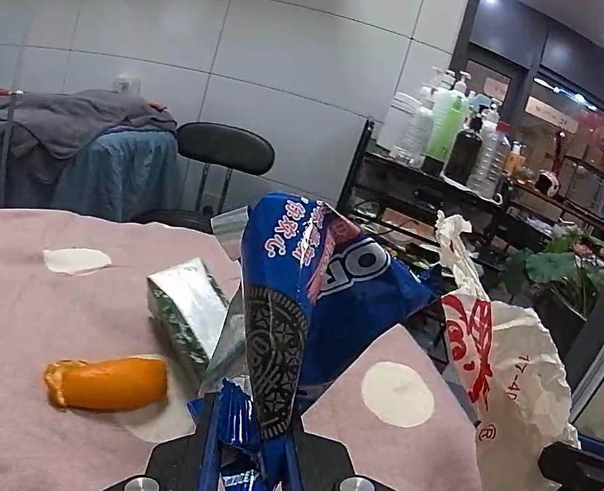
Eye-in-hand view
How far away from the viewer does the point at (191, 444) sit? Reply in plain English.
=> 8.9 cm, roughly.
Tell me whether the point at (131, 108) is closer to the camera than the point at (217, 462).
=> no
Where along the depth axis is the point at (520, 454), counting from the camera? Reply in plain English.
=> Depth: 16.5 cm.
